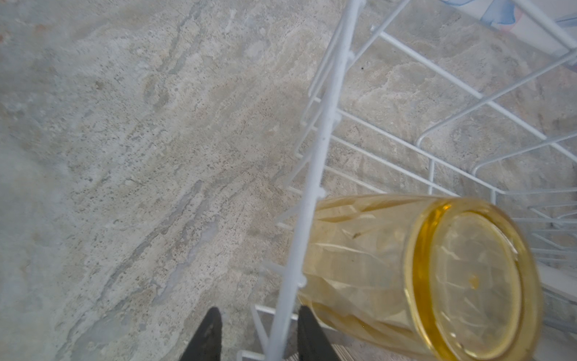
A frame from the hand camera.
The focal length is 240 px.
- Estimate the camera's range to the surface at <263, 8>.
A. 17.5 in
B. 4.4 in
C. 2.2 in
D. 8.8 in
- D
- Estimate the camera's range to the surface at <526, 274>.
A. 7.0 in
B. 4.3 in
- B
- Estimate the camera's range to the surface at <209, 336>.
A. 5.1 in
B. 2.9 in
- B
